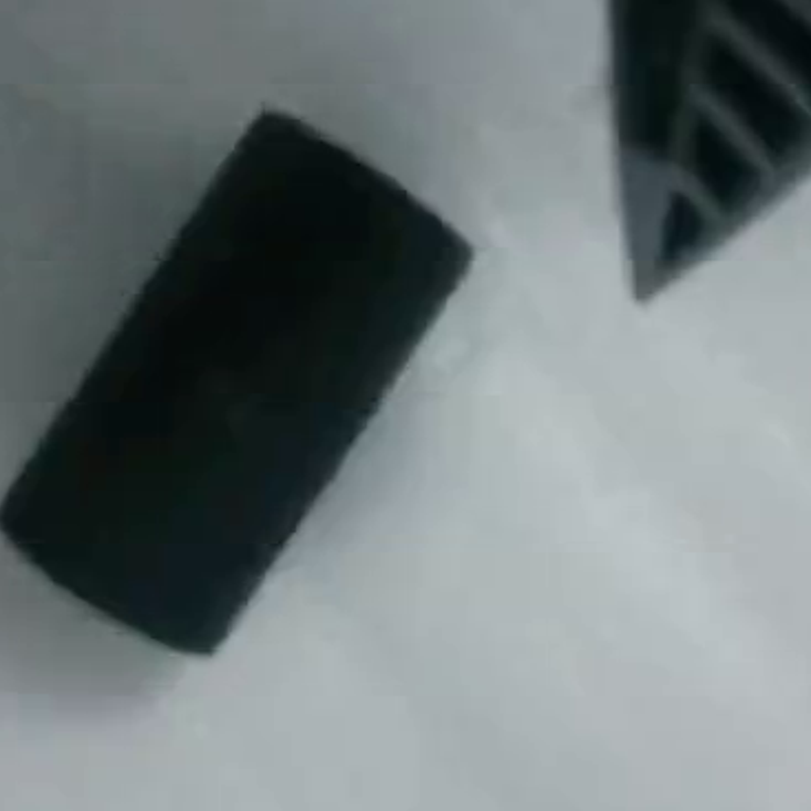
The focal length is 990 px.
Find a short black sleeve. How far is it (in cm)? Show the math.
Pixel: (233, 385)
Edge pixels: (90, 604), (377, 170)
Apparent size = sqrt((377 - 90)^2 + (604 - 170)^2) = 520 px
Real size: about 6.8 cm
Distance from the camera = focal length * real size / apparent size = 990 * 6.8 / 520 = 12.9 cm
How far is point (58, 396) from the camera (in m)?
0.171
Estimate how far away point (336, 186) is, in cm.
13.1
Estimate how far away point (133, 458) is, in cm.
13.1
